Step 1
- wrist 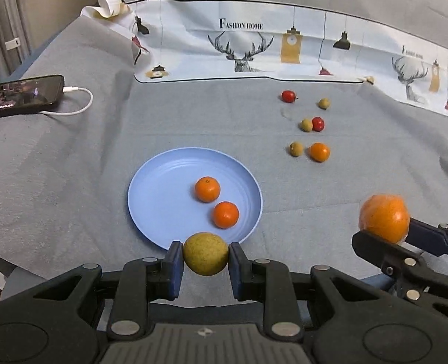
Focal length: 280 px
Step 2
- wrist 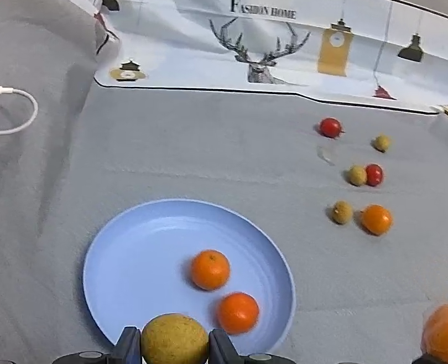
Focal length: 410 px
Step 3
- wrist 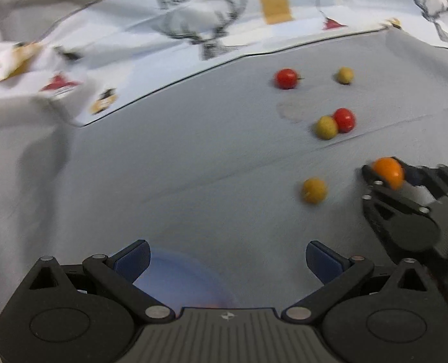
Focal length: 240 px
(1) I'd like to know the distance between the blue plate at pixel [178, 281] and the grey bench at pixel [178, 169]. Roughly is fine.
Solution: 6 in
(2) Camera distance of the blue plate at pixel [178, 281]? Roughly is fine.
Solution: 8 in
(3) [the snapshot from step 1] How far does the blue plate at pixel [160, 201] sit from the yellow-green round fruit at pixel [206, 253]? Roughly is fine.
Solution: 11 in
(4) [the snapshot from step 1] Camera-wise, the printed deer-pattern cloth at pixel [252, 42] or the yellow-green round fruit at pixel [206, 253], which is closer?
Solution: the yellow-green round fruit
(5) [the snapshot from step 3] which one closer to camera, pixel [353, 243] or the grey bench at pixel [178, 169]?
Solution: pixel [353, 243]
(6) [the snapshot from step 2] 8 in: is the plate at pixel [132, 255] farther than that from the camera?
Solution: yes
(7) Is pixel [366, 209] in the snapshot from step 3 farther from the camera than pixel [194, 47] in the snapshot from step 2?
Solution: no
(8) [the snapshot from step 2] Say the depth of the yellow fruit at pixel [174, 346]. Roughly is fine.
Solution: 5 in
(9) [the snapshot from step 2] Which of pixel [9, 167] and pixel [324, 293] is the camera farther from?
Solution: pixel [324, 293]
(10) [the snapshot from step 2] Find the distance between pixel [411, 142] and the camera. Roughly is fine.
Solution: 27 in
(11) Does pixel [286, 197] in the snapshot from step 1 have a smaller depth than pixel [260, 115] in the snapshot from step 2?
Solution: yes
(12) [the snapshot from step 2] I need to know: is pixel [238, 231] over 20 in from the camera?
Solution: no
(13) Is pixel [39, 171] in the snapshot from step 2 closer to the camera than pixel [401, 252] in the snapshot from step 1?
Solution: no
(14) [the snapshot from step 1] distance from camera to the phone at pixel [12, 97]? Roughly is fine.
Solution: 11 in
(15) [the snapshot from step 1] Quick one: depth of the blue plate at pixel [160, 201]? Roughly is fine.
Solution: 16 in
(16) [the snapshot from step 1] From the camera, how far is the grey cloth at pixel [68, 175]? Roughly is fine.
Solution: 12 in
